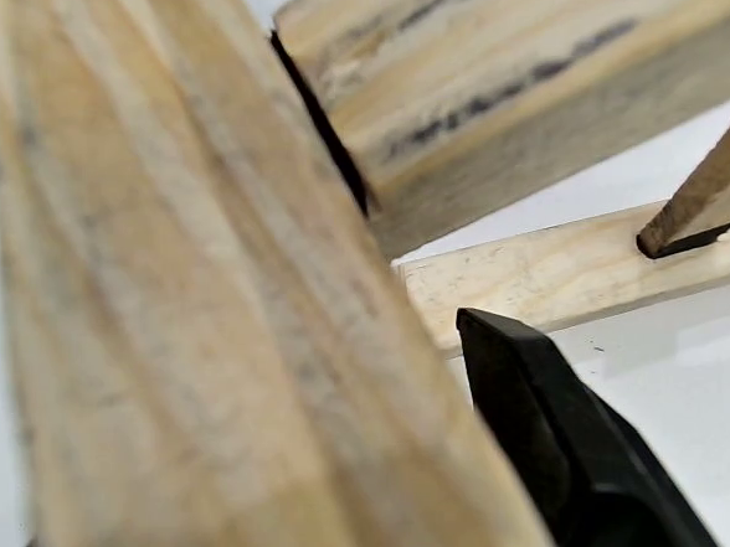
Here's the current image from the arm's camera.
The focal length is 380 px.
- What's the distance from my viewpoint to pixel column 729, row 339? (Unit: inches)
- ~5.7 in
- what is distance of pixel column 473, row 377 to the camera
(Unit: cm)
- ~8.9 cm
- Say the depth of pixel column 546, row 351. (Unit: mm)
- ~66 mm
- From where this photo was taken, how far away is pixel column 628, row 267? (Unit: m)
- ~0.149 m
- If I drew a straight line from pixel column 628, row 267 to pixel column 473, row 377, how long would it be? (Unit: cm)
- ~10.3 cm
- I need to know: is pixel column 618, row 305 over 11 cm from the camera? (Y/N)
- Y
